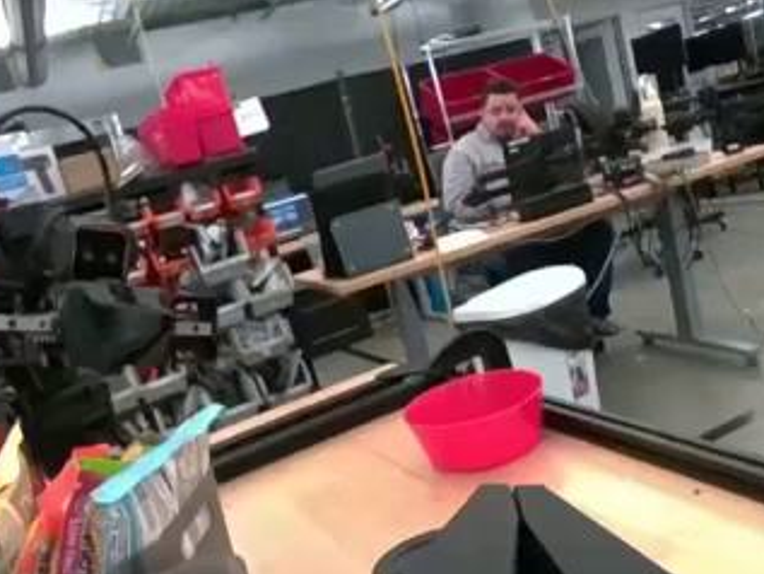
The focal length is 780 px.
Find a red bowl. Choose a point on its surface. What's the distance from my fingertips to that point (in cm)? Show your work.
Where the fingertips would meet: pixel (508, 514), depth ≈ 10.9 cm
Red bowl: pixel (468, 428), depth ≈ 59.1 cm
Forward = object depth - fingertip depth = 59.1 - 10.9 = 48.2 cm
Right of the fingertips ≈ 1.7 cm
Down from the fingertips ≈ 1.6 cm
Straight-line distance = sqrt(forward^2 + right^2 + down^2) = sqrt(48.2^2 + 1.7^2 + 1.6^2) = 48.3 cm
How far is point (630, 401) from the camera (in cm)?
289.4
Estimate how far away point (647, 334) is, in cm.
347.8
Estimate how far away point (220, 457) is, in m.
0.727
